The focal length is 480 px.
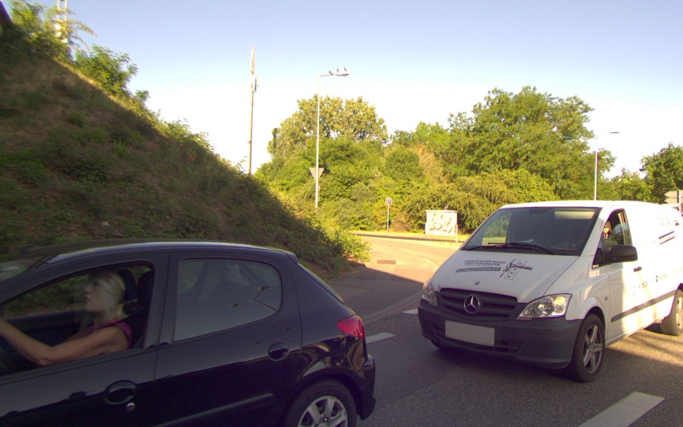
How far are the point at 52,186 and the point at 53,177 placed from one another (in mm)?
265

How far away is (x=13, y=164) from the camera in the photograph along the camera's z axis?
8965 millimetres

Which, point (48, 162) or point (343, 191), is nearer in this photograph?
point (48, 162)

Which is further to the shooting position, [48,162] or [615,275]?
[48,162]

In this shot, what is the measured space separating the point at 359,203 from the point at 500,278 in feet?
137

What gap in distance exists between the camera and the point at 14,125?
11.1 meters

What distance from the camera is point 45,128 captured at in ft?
37.5

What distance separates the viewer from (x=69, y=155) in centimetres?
1013

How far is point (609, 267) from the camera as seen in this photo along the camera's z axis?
5042mm

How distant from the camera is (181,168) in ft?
40.4

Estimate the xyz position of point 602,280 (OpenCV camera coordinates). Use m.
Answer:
(2.71, 0.67, 4.88)

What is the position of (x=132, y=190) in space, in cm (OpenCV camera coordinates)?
(-436, -46, 1033)

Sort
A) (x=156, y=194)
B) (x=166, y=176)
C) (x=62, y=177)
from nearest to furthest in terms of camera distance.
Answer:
(x=62, y=177) < (x=156, y=194) < (x=166, y=176)

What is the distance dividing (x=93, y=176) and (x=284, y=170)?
67.7 metres

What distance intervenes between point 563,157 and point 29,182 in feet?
141

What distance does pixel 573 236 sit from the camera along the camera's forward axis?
6.36 metres

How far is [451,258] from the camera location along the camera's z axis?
5798 millimetres

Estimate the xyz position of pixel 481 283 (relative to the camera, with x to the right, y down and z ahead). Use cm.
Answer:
(147, 71, 497)

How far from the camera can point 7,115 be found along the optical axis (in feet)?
37.7

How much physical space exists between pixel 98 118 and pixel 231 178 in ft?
12.1

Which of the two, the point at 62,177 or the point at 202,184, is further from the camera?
the point at 202,184

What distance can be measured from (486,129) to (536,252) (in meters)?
50.3

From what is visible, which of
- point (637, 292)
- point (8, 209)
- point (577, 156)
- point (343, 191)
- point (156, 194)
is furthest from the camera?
point (343, 191)
